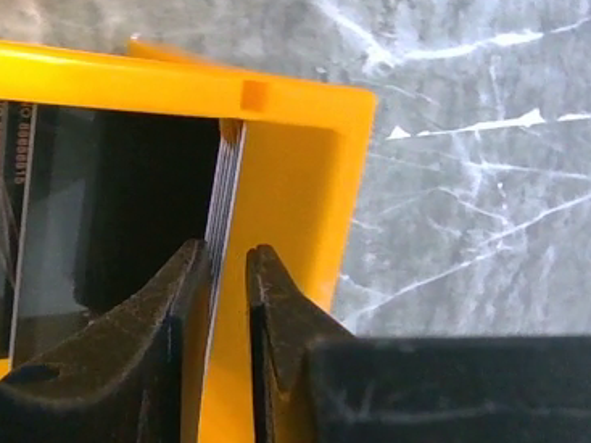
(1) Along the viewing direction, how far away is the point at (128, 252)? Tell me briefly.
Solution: 19.1 cm, roughly.
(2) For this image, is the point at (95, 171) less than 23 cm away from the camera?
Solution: yes
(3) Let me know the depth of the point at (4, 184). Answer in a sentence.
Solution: That's 17.9 cm.
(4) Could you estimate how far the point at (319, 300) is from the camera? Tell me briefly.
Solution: Somewhere near 16.6 cm.
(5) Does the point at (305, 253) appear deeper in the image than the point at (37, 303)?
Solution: no
